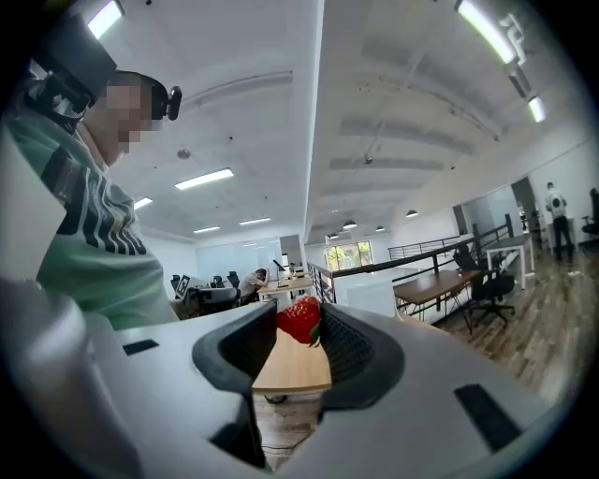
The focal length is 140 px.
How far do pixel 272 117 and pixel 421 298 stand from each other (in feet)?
10.54

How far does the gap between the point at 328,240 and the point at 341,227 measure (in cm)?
87.4

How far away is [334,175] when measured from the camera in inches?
168.03

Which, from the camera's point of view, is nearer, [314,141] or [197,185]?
[314,141]

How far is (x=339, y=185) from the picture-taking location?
495.1 centimetres

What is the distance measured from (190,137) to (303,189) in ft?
12.30

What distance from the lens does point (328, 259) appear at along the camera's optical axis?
6.45m

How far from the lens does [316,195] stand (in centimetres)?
212.2

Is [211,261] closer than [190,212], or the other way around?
[190,212]

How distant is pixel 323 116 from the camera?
816 millimetres

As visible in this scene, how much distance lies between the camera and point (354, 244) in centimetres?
677.7

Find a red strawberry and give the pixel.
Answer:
(300, 320)

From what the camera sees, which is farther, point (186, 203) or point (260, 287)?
point (186, 203)

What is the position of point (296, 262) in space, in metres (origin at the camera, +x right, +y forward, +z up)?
(-0.184, 5.984, -1.251)

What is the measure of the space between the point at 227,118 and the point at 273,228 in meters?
4.66

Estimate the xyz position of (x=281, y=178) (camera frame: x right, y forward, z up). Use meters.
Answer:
(-0.584, 4.086, 1.683)

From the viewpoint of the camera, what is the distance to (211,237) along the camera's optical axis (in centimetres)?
578.9

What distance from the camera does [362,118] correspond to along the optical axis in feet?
7.14
